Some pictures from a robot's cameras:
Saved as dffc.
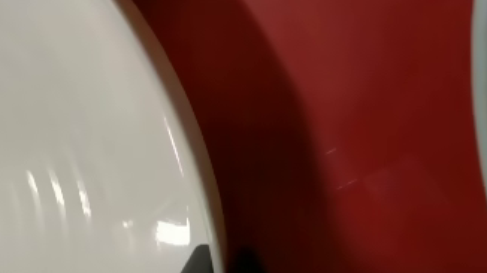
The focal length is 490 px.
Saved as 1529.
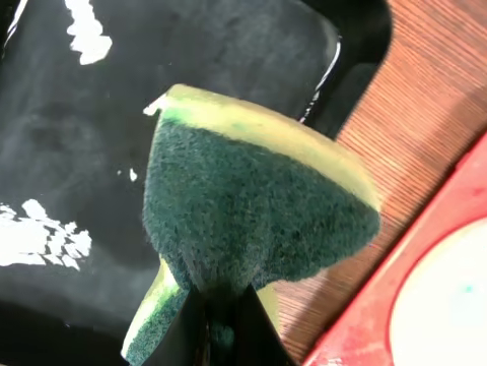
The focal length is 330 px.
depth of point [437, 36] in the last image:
21.9 cm
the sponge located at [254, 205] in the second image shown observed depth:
8.0 cm
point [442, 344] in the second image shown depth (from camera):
28.5 cm
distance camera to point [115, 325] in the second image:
22.5 cm
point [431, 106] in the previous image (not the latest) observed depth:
8.5 cm
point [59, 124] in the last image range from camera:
18.4 cm
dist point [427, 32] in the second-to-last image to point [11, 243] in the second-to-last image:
10.8 cm
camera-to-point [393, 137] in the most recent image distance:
23.2 cm
